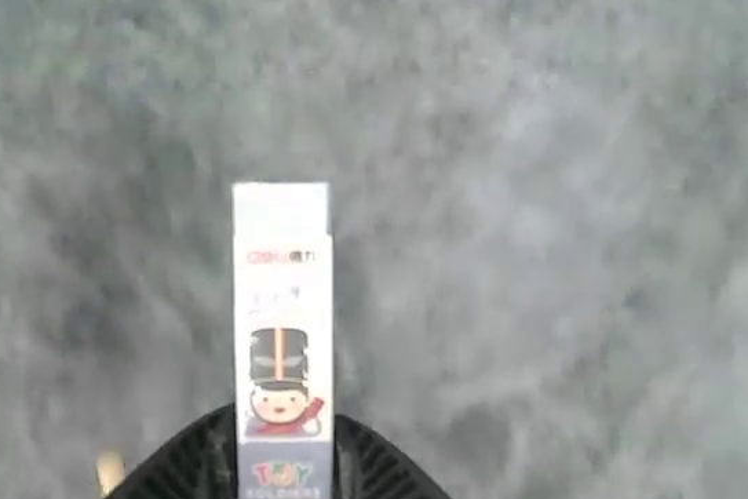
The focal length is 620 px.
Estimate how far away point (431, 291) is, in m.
0.123
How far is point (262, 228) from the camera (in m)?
0.109
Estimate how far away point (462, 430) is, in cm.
13.0
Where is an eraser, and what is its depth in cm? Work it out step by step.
Position in the image: (281, 317)
Edge pixels: (235, 361), (333, 360)
Size in pixels = √((333 - 235)² + (361 - 360)²) = 98 px
Real size ≈ 1.8 cm
Depth = focal length · real size / size in pixels = 620 · 1.8 / 98 = 11.4 cm
